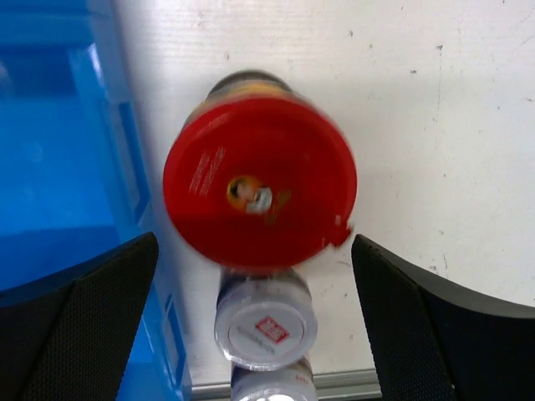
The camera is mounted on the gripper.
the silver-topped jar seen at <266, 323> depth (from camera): 7 in
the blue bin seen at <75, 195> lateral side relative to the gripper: Left
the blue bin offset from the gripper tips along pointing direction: 3 in
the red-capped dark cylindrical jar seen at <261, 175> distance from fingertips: 2 in
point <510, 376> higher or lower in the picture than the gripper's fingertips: Lower
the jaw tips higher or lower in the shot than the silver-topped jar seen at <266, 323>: Higher
